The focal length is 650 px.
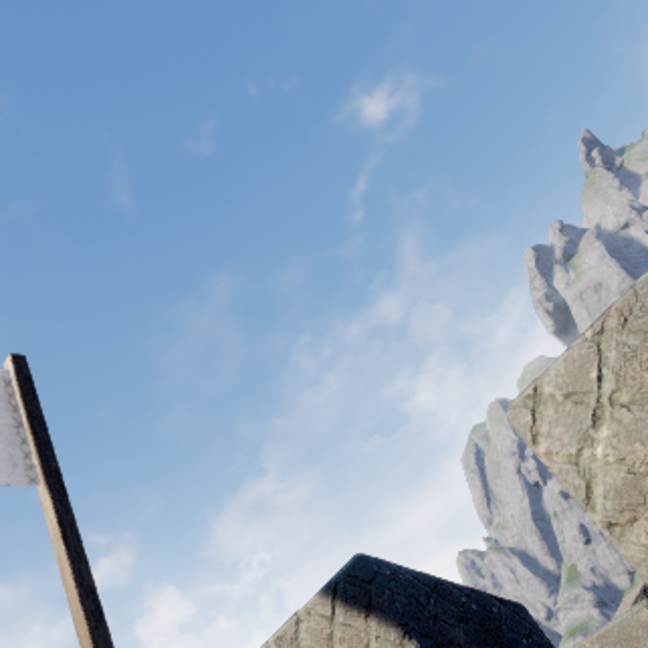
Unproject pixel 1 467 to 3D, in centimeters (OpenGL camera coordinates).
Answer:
(-277, -124, -515)

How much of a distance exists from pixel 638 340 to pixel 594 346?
0.57 ft

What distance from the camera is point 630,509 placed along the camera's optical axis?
269 cm

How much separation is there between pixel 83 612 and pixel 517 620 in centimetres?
306

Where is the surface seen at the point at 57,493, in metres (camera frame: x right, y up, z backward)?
(-2.30, -1.47, -5.20)

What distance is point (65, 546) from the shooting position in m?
4.85

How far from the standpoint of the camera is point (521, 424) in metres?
3.06

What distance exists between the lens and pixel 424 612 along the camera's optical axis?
3.48 metres

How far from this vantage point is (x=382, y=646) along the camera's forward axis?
11.0 ft

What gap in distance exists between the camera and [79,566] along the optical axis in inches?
188

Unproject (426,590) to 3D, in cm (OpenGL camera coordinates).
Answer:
(57, -155, -365)

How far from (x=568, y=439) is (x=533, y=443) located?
0.15 meters

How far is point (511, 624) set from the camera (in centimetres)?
387

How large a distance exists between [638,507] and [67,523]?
4230mm

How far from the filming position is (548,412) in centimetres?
299

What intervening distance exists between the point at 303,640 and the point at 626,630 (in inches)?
79.0

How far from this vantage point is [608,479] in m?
2.77
